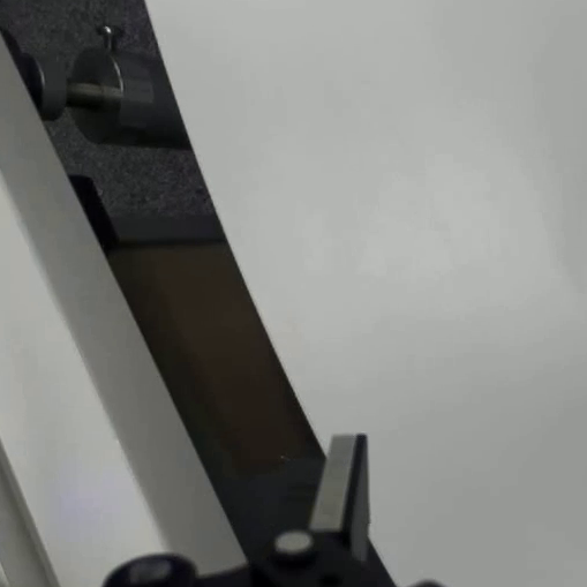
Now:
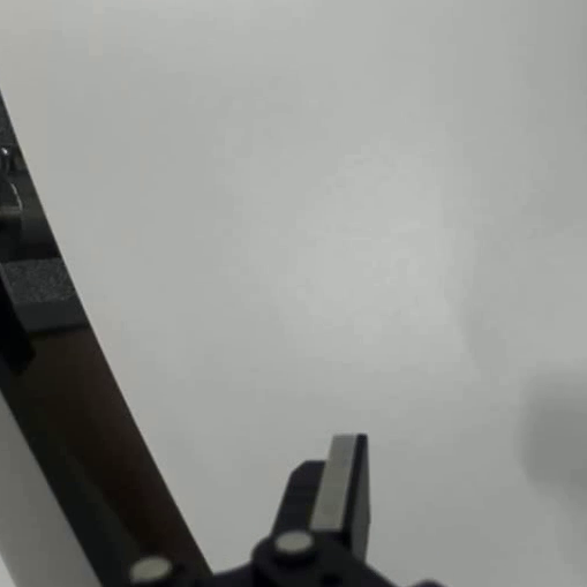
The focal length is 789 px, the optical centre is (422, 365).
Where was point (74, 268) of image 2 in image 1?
[192, 119]
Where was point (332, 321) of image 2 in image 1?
[474, 152]
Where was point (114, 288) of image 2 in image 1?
[234, 137]
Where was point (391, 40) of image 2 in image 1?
out of view
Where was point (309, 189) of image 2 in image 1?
[462, 13]
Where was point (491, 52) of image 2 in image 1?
out of view
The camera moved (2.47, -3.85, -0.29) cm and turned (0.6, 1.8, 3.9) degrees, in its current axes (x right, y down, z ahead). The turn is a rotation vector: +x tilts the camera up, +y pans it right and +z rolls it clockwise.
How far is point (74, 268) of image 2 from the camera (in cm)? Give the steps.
Same point in image 1: (192, 119)
Lens distortion: small
With the camera's turn undone = (192, 119) rotated by (-0.6, -1.8, -3.9) degrees = (150, 143)
Shift in y = 143 - 268 = -125 px
Pixels from centre = 143 - 365 = -222 px
Depth = (focal length * move down - pixels from centre * move ahead) / shift = (789 * (-3.85) - (-222) * (-0.29)) / (-125) = (-3037.65 - 64.38) / (-125) = -3102.03 / (-125) = 24.8 cm
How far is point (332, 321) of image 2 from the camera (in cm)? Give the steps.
Same point in image 1: (474, 152)
Lens distortion: small
With the camera's turn undone = (474, 152) rotated by (-0.6, -1.8, -3.9) degrees = (435, 159)
Shift in y = 159 - 321 = -162 px
Pixels from centre = 159 - 365 = -206 px
Depth = (focal length * move down - pixels from centre * move ahead) / shift = (789 * (-3.85) - (-206) * (-0.29)) / (-162) = (-3037.65 - 59.74) / (-162) = -3097.39 / (-162) = 19.1 cm
